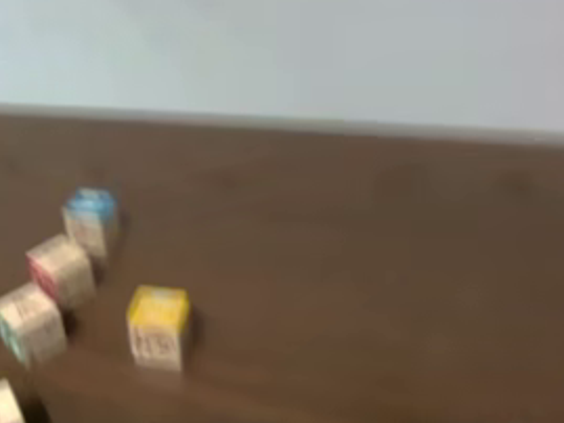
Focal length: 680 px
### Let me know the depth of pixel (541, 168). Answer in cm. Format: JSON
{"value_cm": 58}

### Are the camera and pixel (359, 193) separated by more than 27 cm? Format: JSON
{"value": true}

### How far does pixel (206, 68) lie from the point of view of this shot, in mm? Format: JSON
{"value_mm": 612}

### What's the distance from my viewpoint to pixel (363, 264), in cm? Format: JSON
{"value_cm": 47}

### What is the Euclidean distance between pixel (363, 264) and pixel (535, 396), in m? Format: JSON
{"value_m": 0.13}

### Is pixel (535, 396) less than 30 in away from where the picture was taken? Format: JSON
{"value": true}

